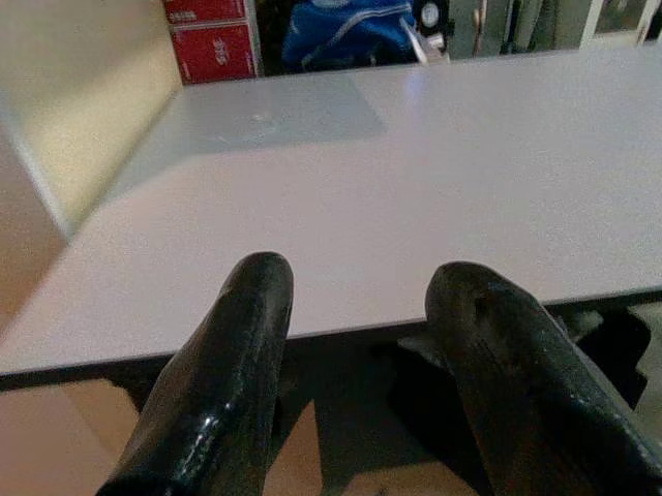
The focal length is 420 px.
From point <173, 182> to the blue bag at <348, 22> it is 58.8 cm.
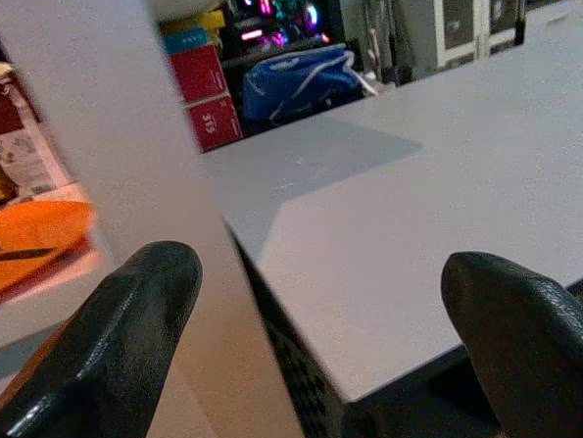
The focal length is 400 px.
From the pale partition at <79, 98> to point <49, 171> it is 38.5 cm.
